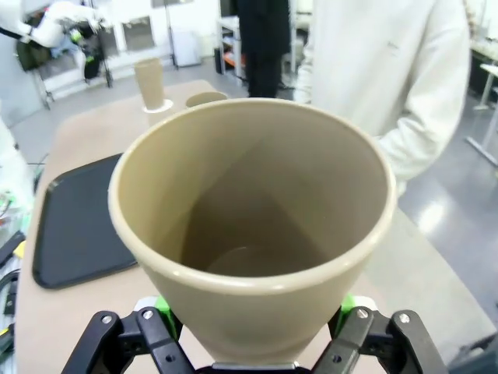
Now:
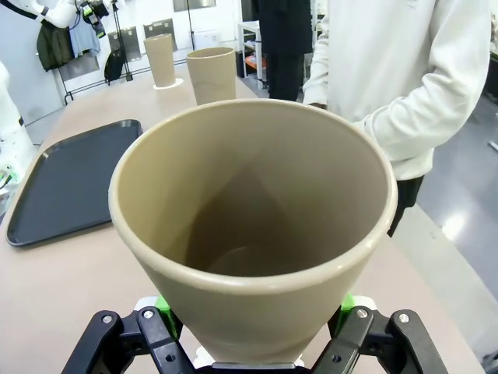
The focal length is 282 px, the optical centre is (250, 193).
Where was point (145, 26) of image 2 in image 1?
[123, 24]
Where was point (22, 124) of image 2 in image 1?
[17, 149]
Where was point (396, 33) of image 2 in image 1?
[377, 79]
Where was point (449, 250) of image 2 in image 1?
[426, 248]
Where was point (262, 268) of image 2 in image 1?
hidden
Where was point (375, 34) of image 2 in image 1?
[358, 78]
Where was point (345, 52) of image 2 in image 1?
[329, 90]
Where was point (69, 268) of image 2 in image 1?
[103, 308]
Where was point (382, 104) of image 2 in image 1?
hidden
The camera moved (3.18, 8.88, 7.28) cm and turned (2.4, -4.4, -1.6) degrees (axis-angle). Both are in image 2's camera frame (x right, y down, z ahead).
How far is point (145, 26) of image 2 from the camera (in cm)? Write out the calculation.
Same point in image 1: (123, 24)
Lens distortion: too large to triangulate
Depth: about 328.1 cm
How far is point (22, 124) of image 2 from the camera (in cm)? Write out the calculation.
Same point in image 1: (17, 149)
Lens distortion: too large to triangulate
Depth: about 68.5 cm
